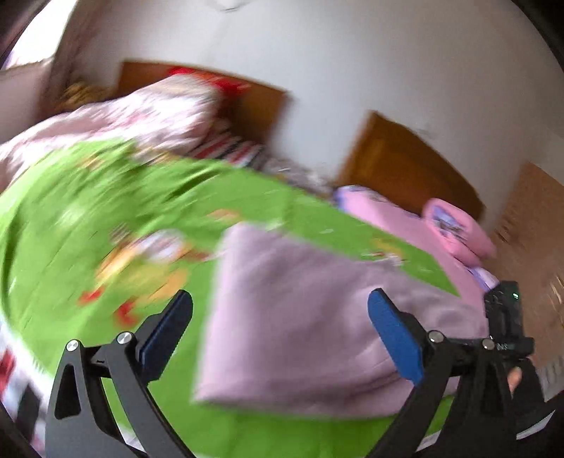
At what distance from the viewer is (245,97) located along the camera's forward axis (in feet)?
4.284

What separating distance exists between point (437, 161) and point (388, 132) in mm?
576

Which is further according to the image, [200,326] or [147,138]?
[147,138]

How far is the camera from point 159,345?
0.260 ft

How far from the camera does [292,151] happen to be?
1.565 meters

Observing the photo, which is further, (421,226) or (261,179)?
(421,226)

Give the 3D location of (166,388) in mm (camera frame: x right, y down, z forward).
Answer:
(-87, 122, 119)

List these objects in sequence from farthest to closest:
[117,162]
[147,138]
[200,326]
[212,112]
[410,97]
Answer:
[410,97] → [212,112] → [147,138] → [117,162] → [200,326]

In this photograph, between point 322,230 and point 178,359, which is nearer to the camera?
point 178,359

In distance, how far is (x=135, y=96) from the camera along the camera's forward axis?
91.4cm

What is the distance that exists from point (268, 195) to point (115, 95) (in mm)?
1873

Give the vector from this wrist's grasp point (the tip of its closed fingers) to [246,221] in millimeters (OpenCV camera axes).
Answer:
(-51, -50, 217)

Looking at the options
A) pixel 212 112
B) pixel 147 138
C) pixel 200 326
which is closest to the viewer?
pixel 200 326

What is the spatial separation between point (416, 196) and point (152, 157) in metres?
1.834

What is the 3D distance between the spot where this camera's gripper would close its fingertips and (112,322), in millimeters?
154

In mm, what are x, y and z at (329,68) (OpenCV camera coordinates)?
(355, -1152, 1204)

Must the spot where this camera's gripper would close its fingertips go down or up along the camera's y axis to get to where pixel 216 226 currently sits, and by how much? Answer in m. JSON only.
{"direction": "up", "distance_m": 0.042}

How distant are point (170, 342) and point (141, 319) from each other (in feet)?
0.340

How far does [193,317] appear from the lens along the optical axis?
0.599 feet

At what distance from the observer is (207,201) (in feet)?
1.144

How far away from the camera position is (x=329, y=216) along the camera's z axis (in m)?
0.510

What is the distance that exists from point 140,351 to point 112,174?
0.335 meters

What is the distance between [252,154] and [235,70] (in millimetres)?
689

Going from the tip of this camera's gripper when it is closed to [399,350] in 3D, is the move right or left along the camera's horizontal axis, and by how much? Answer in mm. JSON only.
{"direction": "right", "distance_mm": 49}

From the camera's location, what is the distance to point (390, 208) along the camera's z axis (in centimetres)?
129.6

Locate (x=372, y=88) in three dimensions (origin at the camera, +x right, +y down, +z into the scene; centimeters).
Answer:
(69.6, -105.8, 125.9)

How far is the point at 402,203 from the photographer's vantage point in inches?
61.87
